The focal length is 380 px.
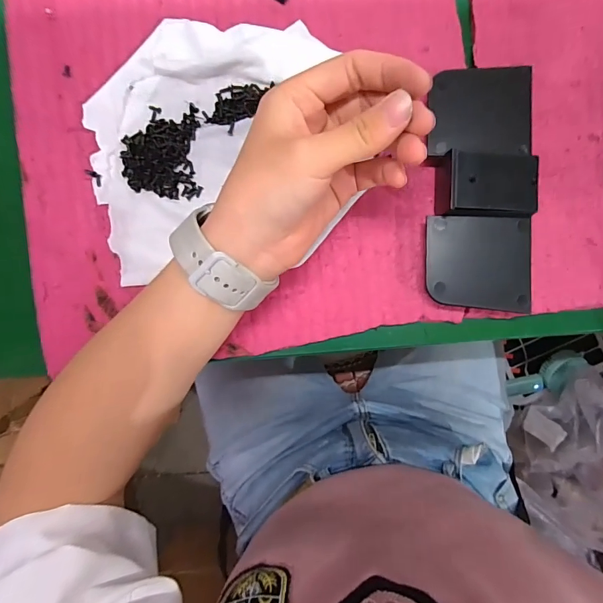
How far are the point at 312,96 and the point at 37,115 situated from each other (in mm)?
204

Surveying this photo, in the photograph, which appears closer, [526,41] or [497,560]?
[497,560]

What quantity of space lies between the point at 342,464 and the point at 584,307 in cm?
27.5

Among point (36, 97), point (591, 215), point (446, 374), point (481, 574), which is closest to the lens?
point (481, 574)

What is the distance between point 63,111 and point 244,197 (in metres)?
0.18

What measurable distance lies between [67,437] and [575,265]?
0.35 m

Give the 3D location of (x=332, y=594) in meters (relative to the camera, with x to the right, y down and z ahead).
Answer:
(0.020, 0.169, 0.227)

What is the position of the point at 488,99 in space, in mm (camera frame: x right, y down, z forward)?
(129, -138, 245)

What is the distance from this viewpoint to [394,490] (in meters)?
0.34

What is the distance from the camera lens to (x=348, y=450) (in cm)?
40.3

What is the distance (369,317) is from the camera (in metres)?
0.27

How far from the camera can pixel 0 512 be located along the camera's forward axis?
0.26m

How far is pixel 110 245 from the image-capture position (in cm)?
27.7

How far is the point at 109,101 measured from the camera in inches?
10.70

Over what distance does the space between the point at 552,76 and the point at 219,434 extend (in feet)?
1.69

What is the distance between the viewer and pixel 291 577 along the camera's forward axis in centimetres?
24.3

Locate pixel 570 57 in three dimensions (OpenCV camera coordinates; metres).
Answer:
(0.197, -0.178, 0.252)

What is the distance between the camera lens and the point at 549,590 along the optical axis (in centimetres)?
20.4

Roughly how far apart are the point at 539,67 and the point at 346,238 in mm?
188

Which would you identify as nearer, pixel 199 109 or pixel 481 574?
pixel 481 574

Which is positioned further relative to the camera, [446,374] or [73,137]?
[446,374]

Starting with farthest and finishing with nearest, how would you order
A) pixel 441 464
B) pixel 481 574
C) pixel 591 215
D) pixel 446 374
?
pixel 446 374
pixel 441 464
pixel 591 215
pixel 481 574

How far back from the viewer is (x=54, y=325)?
285 millimetres
